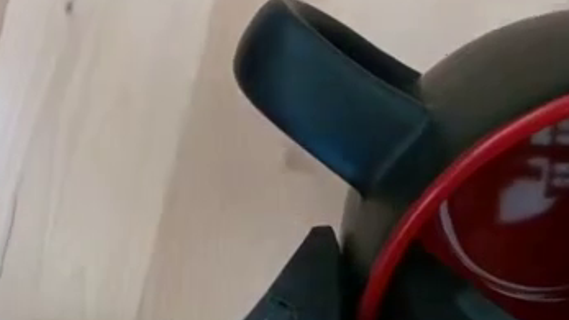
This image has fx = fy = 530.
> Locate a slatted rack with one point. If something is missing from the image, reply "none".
none
